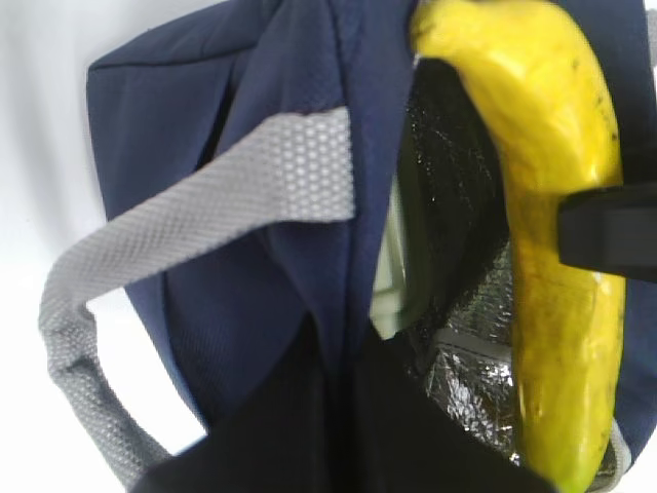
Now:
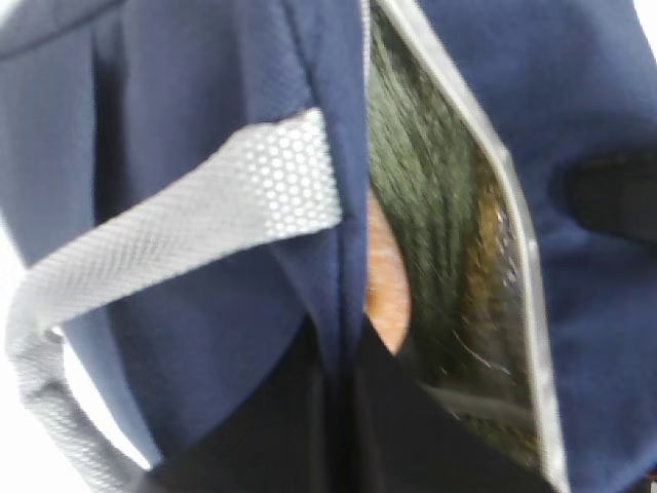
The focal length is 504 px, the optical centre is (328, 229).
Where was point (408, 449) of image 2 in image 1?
on the gripper
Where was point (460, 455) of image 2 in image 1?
on the gripper
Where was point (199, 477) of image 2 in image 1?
on the gripper
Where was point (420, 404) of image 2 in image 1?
on the gripper
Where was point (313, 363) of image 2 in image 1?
on the gripper
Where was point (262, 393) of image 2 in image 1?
on the gripper
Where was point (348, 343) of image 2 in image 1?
on the gripper
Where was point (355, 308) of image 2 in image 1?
moved
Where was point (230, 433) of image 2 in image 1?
on the gripper
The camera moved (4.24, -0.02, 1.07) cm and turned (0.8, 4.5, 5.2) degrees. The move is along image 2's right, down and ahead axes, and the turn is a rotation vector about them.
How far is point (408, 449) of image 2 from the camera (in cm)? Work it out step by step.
Match in image 1: it moves with the camera, so can't triangulate
Estimated depth ≈ 6.6 cm
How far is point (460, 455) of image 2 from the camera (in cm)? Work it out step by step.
Match in image 1: it moves with the camera, so can't triangulate
Estimated depth ≈ 6.5 cm
